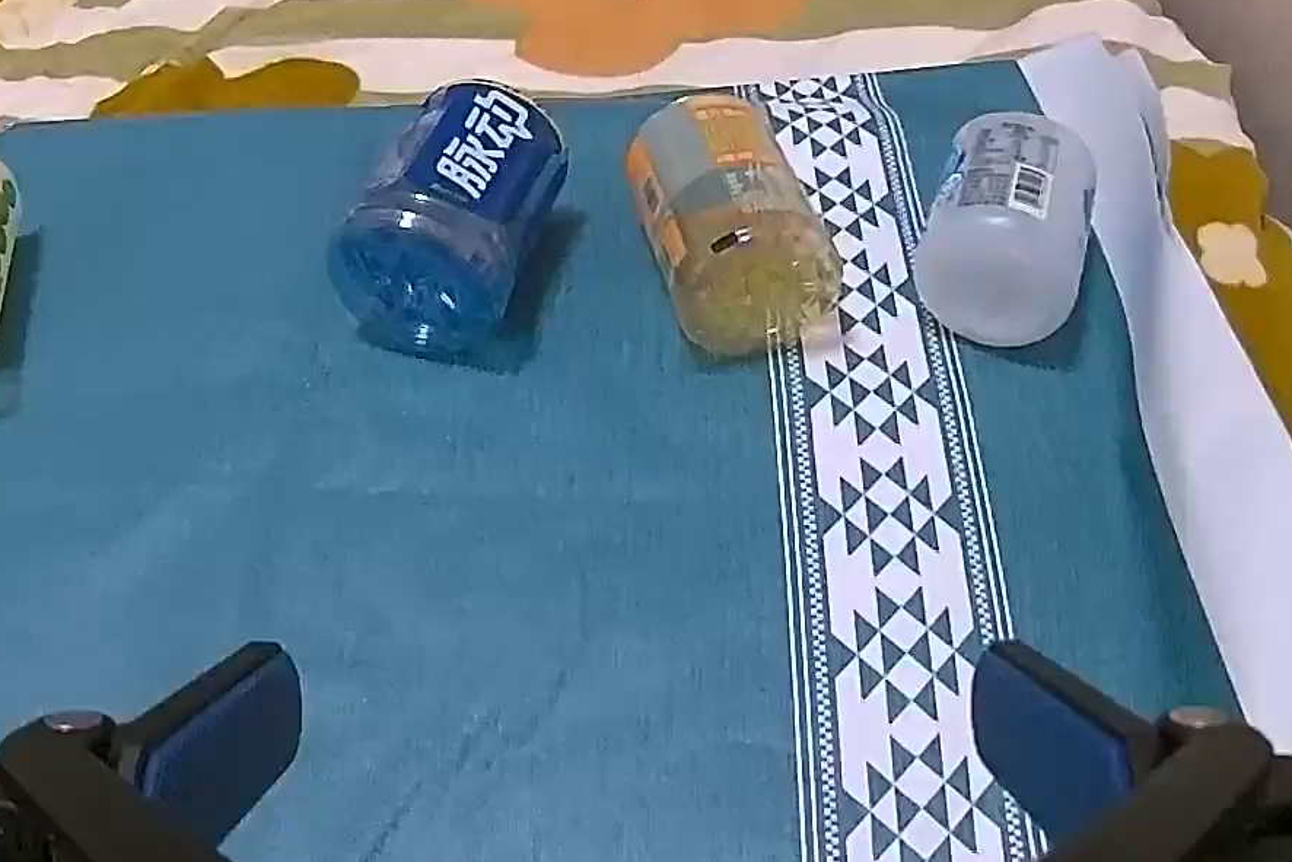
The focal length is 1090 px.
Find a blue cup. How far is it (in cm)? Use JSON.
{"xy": [454, 218], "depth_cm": 35.3}
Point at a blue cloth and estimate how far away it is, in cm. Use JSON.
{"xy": [468, 524], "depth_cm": 34.7}
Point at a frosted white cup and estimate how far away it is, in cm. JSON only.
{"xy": [1008, 225], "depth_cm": 35.0}
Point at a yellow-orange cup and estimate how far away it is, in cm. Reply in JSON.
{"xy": [731, 225], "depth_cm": 35.0}
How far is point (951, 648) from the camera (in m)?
0.316
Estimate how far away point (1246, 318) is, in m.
0.544
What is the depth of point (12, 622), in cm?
32.2
